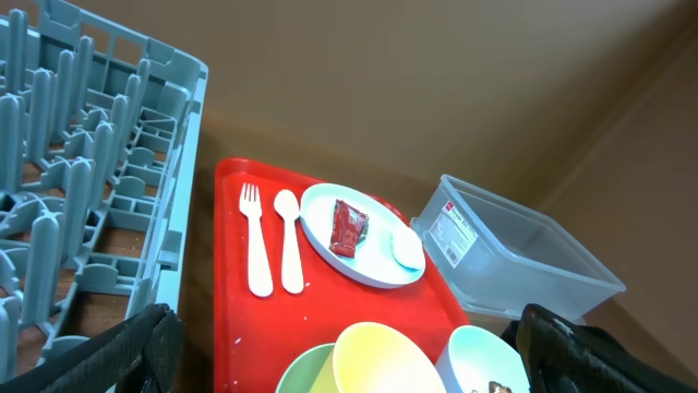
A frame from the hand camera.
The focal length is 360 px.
Input: I need to know: is the cup seen at column 394, row 360 over 10 cm from the camera?
Output: Yes
Input: Can you tell how far point column 260, row 102 is from the camera?
Output: Seen from the camera, point column 260, row 102 lies at a depth of 58.2 cm.
Input: If I'm looking through this camera, how far away is point column 533, row 368?
Output: From where the picture was taken, point column 533, row 368 is about 8.7 cm away.
Input: Okay, point column 202, row 47 versus point column 419, row 201: which one's closer to the camera?
Output: Between point column 202, row 47 and point column 419, row 201, the one more in the foreground is point column 202, row 47.
